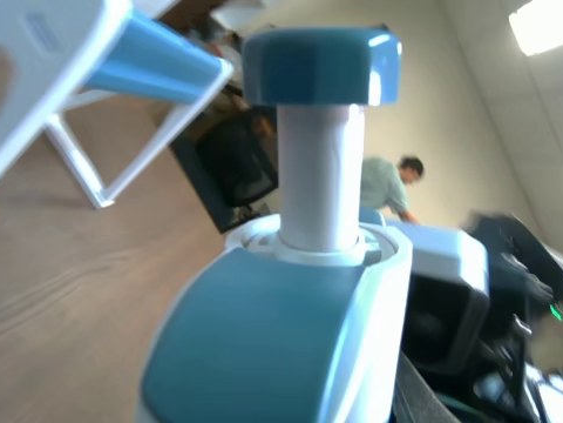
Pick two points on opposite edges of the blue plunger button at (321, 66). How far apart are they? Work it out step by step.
Real size ~ 1.3 cm
Edge pixels: (321, 28), (321, 105)
Size in the image = 105 - 28 = 77 px
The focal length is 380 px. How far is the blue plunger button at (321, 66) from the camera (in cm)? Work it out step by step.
Depth = focal length * real size / size in the image = 380 * 1.3 / 77 = 6.4 cm
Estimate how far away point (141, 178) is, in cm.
74.0
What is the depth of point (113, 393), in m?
0.442
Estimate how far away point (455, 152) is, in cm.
393.6
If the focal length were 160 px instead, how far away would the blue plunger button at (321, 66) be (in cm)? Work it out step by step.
Depth = focal length * real size / size in the image = 160 * 1.3 / 77 = 2.7 cm
